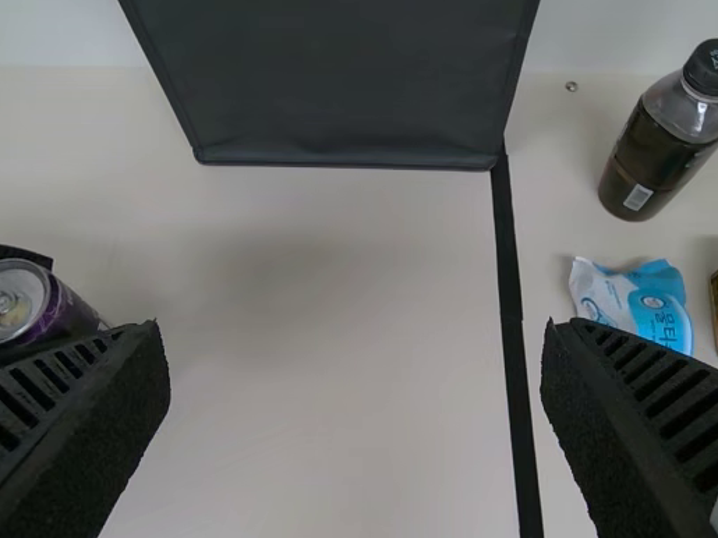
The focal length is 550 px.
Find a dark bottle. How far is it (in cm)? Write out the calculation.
Pixel: (686, 116)
Opposite edges: (640, 97), (708, 157)
Size in pixels = √((708 - 640)² + (157 - 97)²) = 91 px
Actual size ≈ 7.1 cm
Distance from the camera = focal length × actual size / size in pixels = 550 × 7.1 / 91 = 42.9 cm
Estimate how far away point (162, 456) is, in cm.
41.9
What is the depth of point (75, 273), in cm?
48.3
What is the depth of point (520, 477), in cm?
41.6
